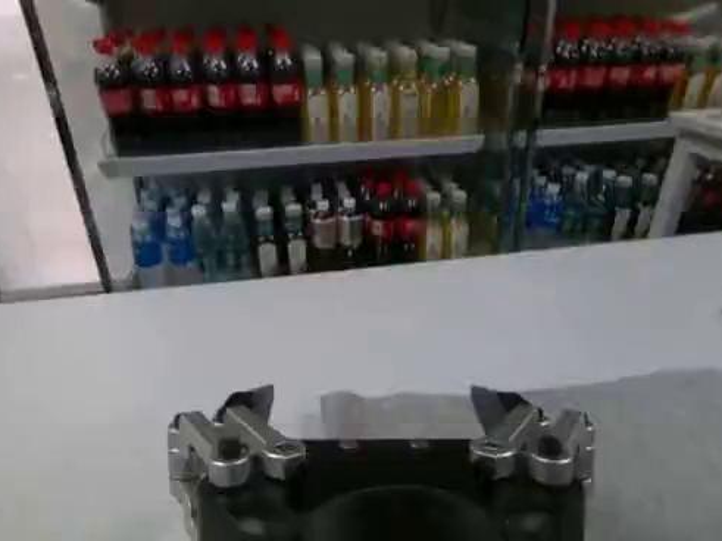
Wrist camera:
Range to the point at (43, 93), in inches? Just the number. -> 59
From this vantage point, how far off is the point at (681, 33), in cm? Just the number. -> 125
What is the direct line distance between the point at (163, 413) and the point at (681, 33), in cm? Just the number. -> 150
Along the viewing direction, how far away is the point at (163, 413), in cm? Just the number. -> 29
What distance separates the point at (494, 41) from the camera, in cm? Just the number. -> 110
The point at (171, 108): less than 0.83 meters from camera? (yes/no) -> No
